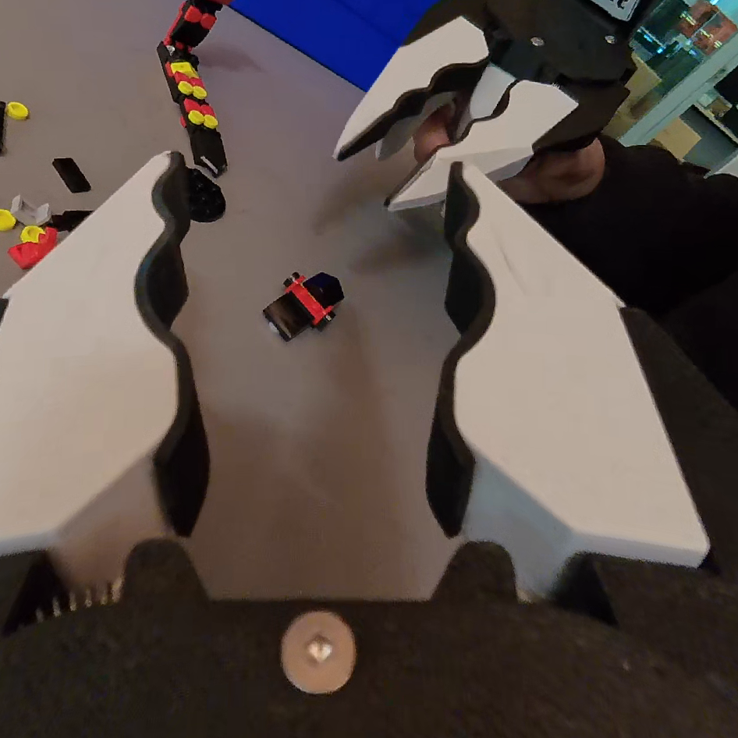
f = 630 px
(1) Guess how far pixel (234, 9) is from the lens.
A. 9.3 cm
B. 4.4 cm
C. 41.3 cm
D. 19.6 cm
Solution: C
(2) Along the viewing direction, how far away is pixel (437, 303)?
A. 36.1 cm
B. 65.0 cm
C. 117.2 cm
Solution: A
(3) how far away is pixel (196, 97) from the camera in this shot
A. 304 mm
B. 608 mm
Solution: A
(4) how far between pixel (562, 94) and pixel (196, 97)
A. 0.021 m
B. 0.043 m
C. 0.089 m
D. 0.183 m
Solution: D
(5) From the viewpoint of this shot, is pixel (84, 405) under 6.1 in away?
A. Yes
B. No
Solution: A
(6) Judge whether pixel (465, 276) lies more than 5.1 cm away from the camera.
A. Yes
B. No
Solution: A
